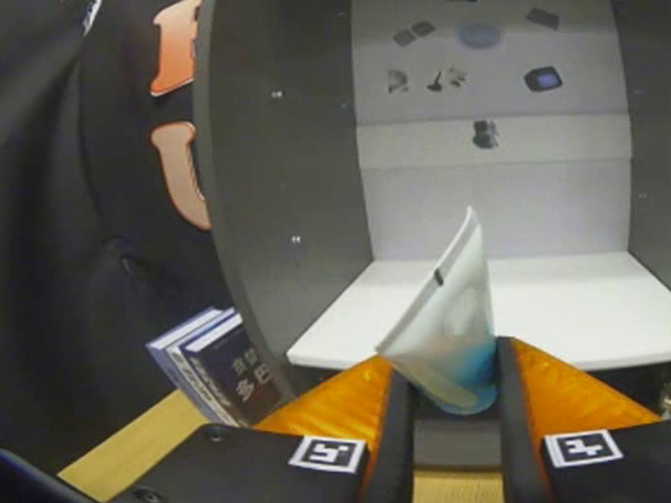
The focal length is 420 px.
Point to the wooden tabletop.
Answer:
[136,457]

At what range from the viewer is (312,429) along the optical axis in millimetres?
105

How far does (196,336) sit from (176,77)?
68.6cm

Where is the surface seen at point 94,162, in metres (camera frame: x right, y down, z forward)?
(-0.682, -0.240, 0.996)

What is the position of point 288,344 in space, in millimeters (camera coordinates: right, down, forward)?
(-44, 92, 357)

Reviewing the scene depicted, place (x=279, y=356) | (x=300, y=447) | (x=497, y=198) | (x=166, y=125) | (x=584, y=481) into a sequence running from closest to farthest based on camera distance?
(x=584, y=481)
(x=300, y=447)
(x=279, y=356)
(x=497, y=198)
(x=166, y=125)

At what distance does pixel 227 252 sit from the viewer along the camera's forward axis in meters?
0.306

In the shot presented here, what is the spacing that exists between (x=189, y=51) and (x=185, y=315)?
2.363 feet

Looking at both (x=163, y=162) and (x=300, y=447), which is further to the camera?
(x=163, y=162)

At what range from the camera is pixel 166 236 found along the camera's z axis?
0.982m

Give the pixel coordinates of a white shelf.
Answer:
[598, 309]

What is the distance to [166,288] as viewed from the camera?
1032mm

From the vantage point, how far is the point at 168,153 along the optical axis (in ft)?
2.997

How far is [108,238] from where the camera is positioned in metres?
1.018

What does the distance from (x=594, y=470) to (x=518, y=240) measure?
1.576ft

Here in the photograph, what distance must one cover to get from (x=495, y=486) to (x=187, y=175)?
2.892ft

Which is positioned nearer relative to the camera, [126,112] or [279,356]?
[279,356]

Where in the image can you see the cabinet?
(264, 110)

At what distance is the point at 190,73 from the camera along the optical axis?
0.842m

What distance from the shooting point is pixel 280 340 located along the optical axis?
1.142 ft

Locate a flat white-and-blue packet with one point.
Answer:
[450, 322]
